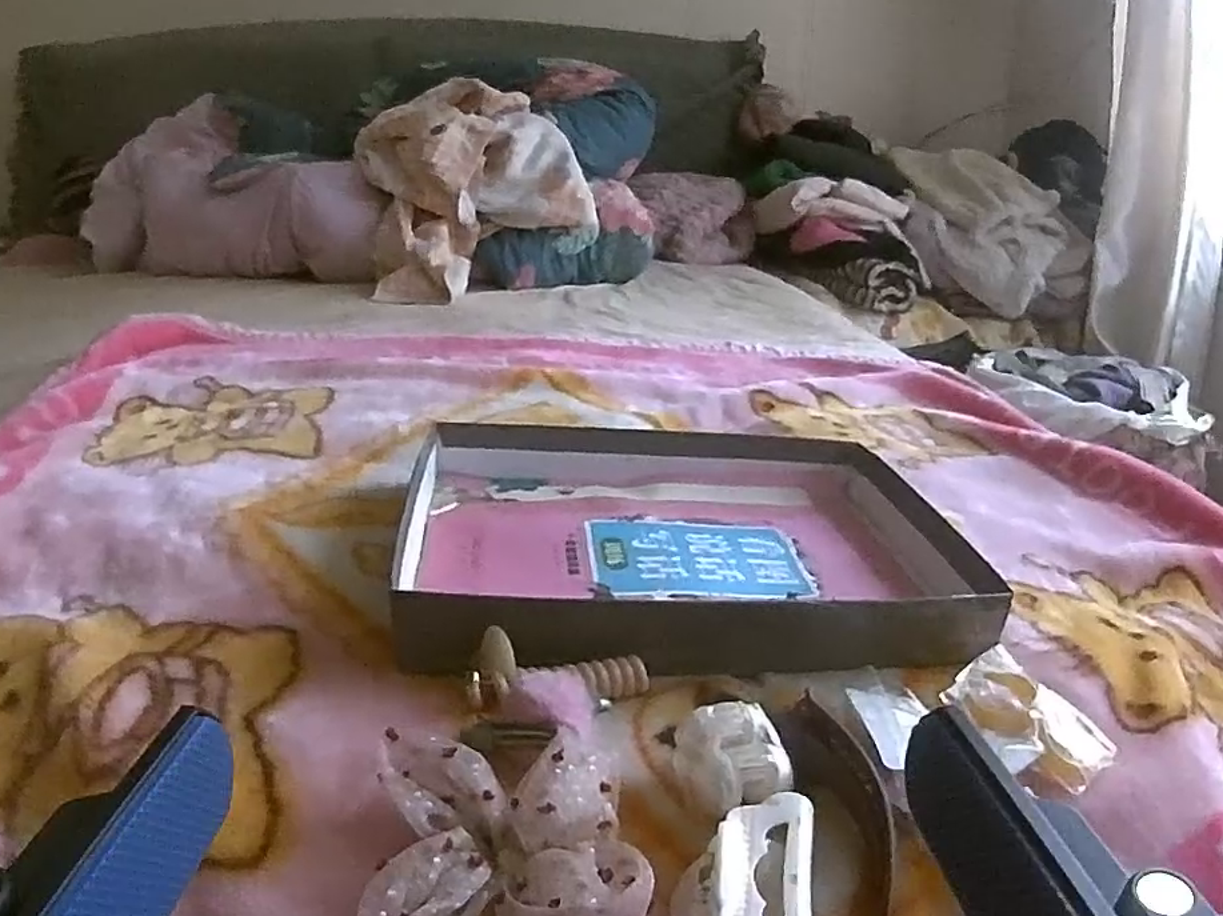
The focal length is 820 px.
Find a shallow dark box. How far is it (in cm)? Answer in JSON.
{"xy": [952, 610], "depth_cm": 36.0}
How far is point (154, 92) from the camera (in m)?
1.880
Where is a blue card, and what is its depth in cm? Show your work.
Pixel: (642, 555)
Edge pixels: (591, 558), (800, 560)
Apparent size = √((800 − 591)² + (560 − 558)²) = 209 px
True size ≈ 12.3 cm
Distance from the camera = focal length × true size ÷ apparent size = 820 × 12.3 ÷ 209 = 48.3 cm
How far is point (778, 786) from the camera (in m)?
0.268
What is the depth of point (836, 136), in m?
1.992
